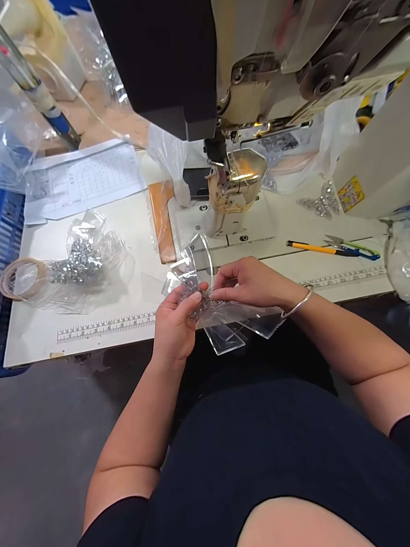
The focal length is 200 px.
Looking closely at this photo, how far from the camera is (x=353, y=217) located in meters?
0.432

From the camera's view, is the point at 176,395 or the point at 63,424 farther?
the point at 63,424

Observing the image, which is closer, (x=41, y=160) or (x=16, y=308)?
(x=16, y=308)

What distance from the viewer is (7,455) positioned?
96.7 cm

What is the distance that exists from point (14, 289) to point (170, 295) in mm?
353

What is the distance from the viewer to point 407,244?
381 millimetres

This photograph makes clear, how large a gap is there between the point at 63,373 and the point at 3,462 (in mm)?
463

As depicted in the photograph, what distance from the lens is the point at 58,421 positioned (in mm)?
1023

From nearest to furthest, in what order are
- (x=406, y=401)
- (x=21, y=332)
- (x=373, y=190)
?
(x=406, y=401) → (x=373, y=190) → (x=21, y=332)

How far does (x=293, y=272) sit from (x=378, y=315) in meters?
0.249

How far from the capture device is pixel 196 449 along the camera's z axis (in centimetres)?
22.7

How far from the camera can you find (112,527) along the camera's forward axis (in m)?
0.201

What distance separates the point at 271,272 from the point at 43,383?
1299mm

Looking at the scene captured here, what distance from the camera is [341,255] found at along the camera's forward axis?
41.4cm

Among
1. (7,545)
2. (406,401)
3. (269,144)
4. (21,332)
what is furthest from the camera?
(7,545)

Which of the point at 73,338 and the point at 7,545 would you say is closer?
the point at 73,338

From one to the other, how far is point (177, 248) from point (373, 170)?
0.373 m

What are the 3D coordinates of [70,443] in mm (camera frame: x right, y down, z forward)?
(-658, 829, 1001)

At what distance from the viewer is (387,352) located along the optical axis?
11.12 inches

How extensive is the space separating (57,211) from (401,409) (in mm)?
702

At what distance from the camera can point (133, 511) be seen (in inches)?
8.14

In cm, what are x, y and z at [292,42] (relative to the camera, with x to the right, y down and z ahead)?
(4.8, -12.6, 11.2)

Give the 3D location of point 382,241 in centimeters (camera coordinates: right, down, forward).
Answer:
(36.5, -6.6, 42.2)
